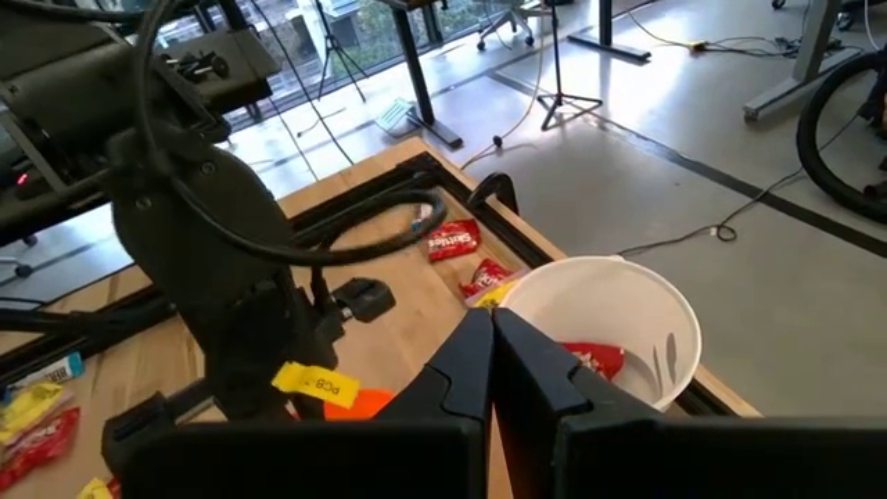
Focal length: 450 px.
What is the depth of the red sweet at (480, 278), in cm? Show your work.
Actual size: about 5.5 cm
Opposite edges: (461, 291), (499, 266)
Apparent size = sqrt((499 - 461)^2 + (291 - 266)^2) = 45 px
Depth = focal length * actual size / apparent size = 450 * 5.5 / 45 = 55.0 cm
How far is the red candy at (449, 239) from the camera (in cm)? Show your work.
Actual size: about 6.9 cm
Opposite edges: (428, 245), (478, 233)
Apparent size = sqrt((478 - 428)^2 + (245 - 233)^2) = 51 px
Depth = focal length * actual size / apparent size = 450 * 6.9 / 51 = 60.9 cm
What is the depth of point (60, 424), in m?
0.513
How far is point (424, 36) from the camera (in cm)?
365.6
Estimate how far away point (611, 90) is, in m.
2.654
